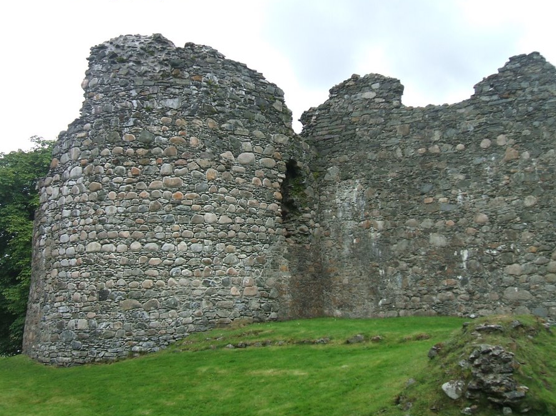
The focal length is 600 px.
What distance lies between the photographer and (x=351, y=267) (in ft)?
53.5

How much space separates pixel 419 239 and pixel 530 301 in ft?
9.98

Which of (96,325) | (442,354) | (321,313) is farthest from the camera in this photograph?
(321,313)

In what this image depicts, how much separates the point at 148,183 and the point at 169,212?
89cm

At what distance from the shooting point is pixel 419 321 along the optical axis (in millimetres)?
14108

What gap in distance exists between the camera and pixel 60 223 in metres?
15.0

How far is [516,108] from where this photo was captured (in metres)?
15.1

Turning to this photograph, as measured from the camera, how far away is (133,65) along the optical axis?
50.4 feet

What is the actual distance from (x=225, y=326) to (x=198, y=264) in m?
1.62

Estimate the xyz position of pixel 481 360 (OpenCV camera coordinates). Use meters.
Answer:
(2.60, 1.95, 7.62)

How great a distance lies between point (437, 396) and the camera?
7624 millimetres

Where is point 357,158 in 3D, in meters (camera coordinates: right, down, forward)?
(2.25, -1.39, 16.94)

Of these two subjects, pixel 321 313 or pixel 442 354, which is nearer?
pixel 442 354

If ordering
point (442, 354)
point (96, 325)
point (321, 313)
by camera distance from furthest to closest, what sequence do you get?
1. point (321, 313)
2. point (96, 325)
3. point (442, 354)

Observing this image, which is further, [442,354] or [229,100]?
[229,100]

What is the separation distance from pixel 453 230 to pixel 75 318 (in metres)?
9.48

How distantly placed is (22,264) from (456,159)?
18.0 metres

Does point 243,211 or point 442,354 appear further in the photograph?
point 243,211

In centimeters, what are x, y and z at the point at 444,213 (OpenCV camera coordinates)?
(429, 14, 1537)

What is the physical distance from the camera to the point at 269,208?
1556cm

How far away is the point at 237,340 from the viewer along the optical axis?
43.4 feet

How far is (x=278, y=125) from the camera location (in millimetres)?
16314

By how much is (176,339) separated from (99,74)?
23.2 ft
